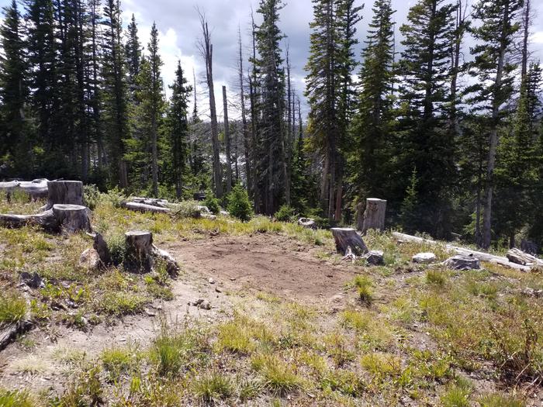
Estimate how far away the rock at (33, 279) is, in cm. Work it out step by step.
Edge pixels: (20, 280), (44, 280)
Actual size ~ 36.2 cm
Size in pixels = 44 - 20 = 24 px
Focal length ~ 300 px
Distance from the camera = focal length * actual size / size in pixels = 300 * 36.2 / 24 = 452.5 cm
